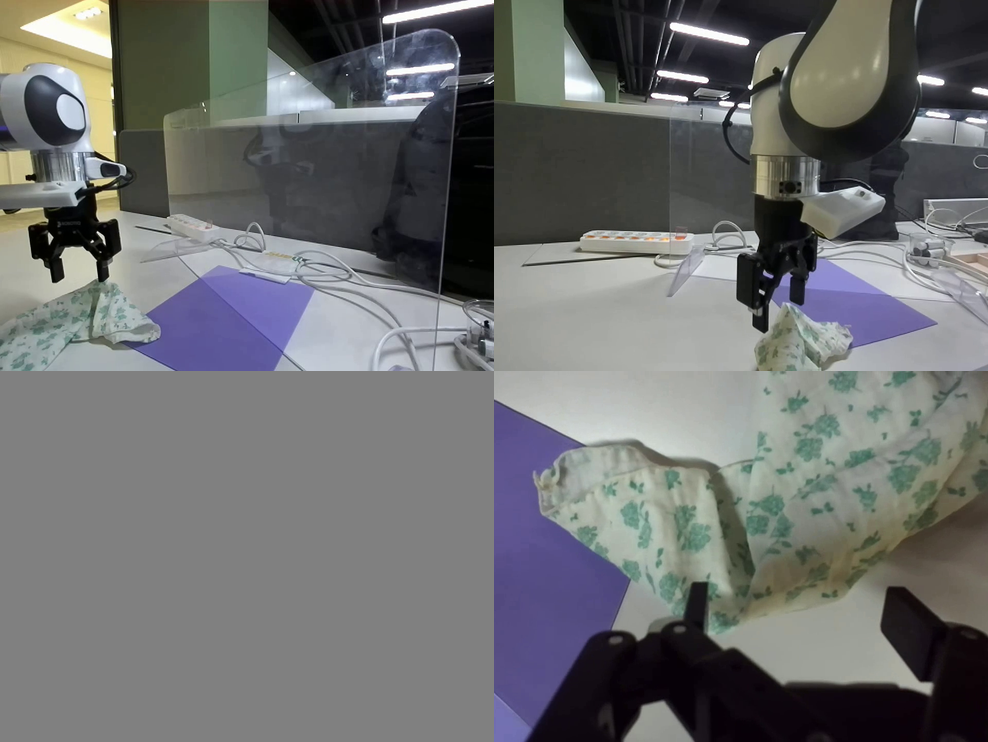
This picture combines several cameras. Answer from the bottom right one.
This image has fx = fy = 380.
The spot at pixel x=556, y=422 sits 8.4 inches from the camera.
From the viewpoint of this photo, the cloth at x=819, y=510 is 7.1 inches away.
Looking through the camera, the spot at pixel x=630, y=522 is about 7.7 inches away.
